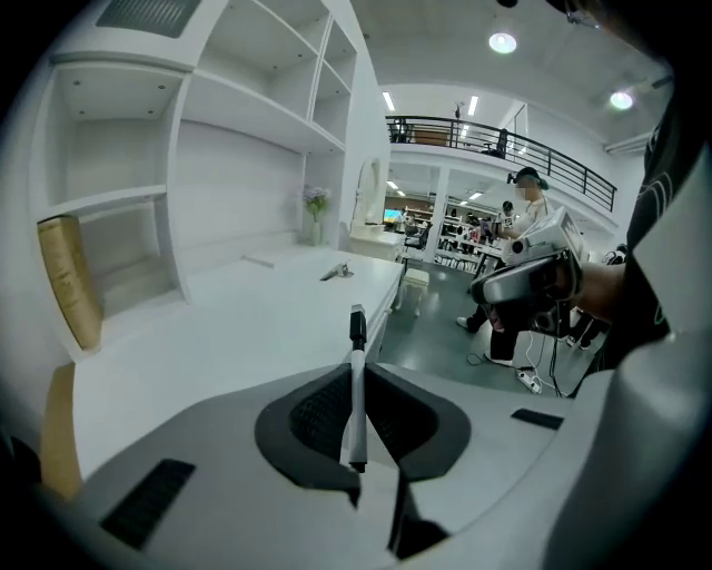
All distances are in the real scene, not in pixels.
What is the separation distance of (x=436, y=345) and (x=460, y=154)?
14.223 ft

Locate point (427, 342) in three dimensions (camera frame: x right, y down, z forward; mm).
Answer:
(667, 548, 1449)

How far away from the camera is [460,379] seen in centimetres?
107.5

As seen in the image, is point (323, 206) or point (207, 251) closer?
point (207, 251)

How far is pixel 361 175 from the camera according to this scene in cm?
151.4

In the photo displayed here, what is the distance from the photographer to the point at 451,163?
3240 millimetres

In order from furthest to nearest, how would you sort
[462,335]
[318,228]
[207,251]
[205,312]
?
[462,335] → [318,228] → [207,251] → [205,312]

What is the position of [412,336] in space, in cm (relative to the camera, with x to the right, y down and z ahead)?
(52.9, 50.2, 150.2)

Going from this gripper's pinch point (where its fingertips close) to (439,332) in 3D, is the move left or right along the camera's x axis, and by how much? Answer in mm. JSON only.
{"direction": "right", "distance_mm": 856}

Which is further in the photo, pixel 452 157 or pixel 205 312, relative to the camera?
pixel 452 157

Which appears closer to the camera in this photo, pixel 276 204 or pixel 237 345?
pixel 237 345

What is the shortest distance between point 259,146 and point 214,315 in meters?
0.70

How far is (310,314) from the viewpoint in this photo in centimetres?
34.0

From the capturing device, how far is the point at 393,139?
372.7cm

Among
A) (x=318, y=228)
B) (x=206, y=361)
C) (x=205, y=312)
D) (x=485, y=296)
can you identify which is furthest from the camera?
(x=318, y=228)

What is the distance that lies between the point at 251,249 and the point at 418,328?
157.1 cm

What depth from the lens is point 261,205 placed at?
0.66 metres

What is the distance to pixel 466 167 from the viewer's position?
10.289 feet

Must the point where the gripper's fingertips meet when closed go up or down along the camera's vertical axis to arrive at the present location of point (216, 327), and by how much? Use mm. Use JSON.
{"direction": "down", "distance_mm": 30}

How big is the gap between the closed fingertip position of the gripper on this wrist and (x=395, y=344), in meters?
1.41

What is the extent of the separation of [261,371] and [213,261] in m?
0.55

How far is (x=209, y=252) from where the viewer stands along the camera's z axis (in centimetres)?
49.6

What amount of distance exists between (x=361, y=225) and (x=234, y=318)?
1.59 metres

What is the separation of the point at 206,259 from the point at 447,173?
15.628 feet

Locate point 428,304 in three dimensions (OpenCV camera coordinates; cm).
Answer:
(96.6, 27.8, 211.8)

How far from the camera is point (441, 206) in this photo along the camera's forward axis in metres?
3.69

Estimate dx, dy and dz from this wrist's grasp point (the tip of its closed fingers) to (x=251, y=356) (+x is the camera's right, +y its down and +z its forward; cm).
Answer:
(-16.4, 5.7, 10.9)
